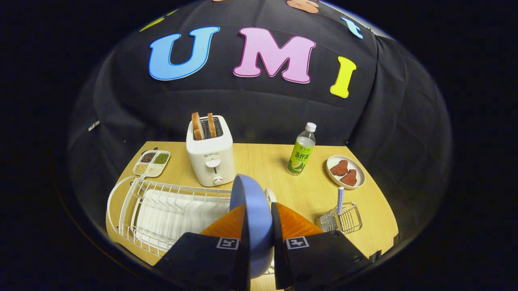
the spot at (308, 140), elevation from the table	16 centimetres
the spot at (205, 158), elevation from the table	14 centimetres
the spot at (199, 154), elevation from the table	16 centimetres
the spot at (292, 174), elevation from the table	0 centimetres
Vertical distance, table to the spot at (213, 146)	17 centimetres
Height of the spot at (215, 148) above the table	16 centimetres
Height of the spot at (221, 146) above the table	16 centimetres
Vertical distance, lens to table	37 centimetres
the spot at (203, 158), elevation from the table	14 centimetres
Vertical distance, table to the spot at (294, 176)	0 centimetres
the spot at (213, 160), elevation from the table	13 centimetres
